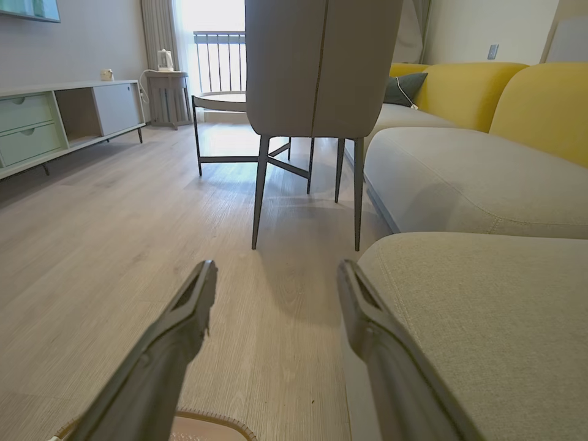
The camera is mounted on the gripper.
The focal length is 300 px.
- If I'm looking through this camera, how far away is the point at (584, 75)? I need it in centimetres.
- 109.7 centimetres or so.
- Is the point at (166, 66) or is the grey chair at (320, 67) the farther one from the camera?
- The point at (166, 66) is more distant.
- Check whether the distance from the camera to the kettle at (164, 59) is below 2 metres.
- nope
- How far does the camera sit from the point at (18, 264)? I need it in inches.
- I'd estimate 38.4 inches.
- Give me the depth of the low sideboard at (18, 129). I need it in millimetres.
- Roughly 1373 millimetres.
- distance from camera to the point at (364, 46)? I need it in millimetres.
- It's roughly 804 millimetres from the lens.
